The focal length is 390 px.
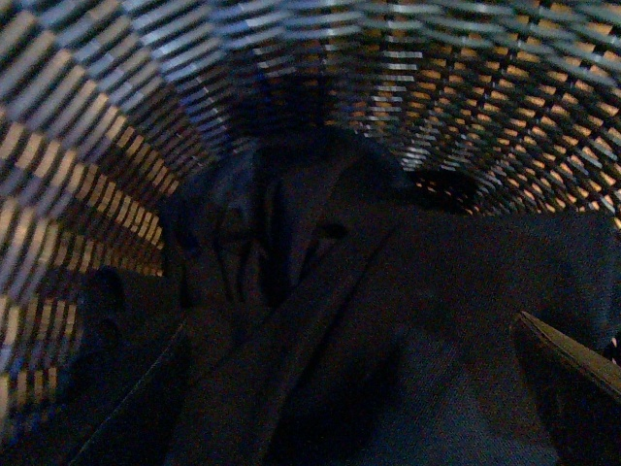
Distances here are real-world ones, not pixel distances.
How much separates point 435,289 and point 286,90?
0.493 feet

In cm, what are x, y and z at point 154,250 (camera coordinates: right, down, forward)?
(-10.1, 0.9, 24.9)

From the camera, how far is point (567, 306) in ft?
0.47

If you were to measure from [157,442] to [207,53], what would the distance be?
0.18 meters

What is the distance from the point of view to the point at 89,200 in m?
0.20

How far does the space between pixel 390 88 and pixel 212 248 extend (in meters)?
0.15

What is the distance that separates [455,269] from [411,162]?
167 millimetres

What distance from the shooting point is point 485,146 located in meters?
0.27

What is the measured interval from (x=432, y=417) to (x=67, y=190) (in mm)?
183

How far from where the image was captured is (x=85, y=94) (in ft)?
0.57

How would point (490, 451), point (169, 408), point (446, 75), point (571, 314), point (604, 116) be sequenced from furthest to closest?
1. point (446, 75)
2. point (604, 116)
3. point (571, 314)
4. point (490, 451)
5. point (169, 408)

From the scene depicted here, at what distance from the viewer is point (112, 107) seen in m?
0.19

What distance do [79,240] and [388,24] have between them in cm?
19.1

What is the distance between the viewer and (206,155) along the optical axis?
0.26 metres

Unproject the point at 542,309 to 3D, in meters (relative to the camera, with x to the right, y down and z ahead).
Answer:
(0.086, 0.026, 0.141)

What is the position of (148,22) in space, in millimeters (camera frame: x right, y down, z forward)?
(-72, -95, 170)

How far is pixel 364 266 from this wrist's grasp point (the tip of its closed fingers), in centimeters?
6.8

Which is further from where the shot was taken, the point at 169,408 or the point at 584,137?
the point at 584,137

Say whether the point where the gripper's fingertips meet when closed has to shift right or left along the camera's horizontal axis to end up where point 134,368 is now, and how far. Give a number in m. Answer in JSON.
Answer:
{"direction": "left", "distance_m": 0.043}

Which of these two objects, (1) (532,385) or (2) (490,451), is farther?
(2) (490,451)

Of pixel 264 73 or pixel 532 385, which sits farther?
pixel 264 73

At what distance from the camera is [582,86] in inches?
7.59

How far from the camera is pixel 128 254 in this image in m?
0.23

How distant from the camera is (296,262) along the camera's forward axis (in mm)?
187

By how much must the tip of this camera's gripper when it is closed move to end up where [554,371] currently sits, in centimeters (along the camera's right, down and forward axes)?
(4.5, 0.6, -1.8)

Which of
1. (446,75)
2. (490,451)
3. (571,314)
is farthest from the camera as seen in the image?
(446,75)

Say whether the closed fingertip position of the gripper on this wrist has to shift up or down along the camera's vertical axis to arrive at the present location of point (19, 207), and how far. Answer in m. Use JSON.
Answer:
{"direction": "up", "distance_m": 0.035}
